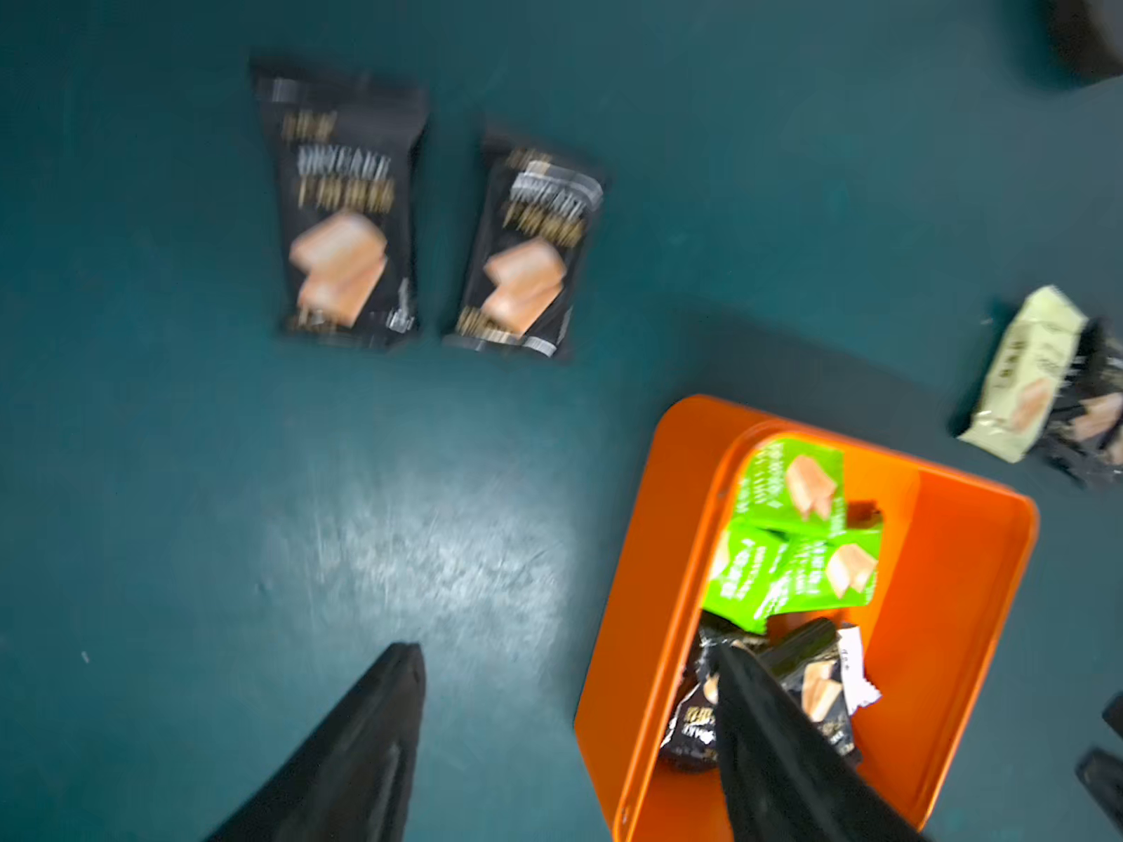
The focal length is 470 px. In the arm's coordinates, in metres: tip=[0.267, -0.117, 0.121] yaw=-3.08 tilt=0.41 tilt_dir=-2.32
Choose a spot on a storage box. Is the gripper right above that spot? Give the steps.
Storage box: at (961, 528)
Going straight down, the gripper lands at: (489, 487)
Offset right in the image ≈ 0.249 m
Offset up in the image ≈ -0.040 m
Image right, in the arm's axes = (cos(yaw), sin(yaw)) = (cos(-3.08), sin(-3.08)) = (-0.998, -0.062)
Image up, in the arm's axes = (-sin(yaw), cos(yaw)) = (0.062, -0.998)
Move = offset right * image right + offset up * image up = 0.249 * (-0.998, -0.062) + (-0.040) * (0.062, -0.998) = (-0.251, 0.024) m
Target = tip + move = (0.267, -0.117) + (-0.251, 0.024) = (0.016, -0.093) m
Distance to move = sqrt((-0.251)^2 + 0.024^2) = 0.252 m
Lined up (within 0.02 m)? 0.252 >= 0.02, so no
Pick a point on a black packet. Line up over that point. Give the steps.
Black packet: at (344, 127)
Going straight down, the gripper lands at: (489, 487)
Offset right in the image ≈ -0.044 m
Offset up in the image ≈ 0.123 m
Image right, in the arm's axes = (cos(yaw), sin(yaw)) = (cos(-3.08), sin(-3.08)) = (-0.998, -0.062)
Image up, in the arm's axes = (-sin(yaw), cos(yaw)) = (0.062, -0.998)
Move = offset right * image right + offset up * image up = -0.044 * (-0.998, -0.062) + 0.123 * (0.062, -0.998) = (0.052, -0.120) m
Target = tip + move = (0.267, -0.117) + (0.052, -0.120) = (0.319, -0.237) m
Distance to move = sqrt(0.052^2 + (-0.120)^2) = 0.131 m
Lined up before the move (within 0.02 m)? 0.131 >= 0.02, so no
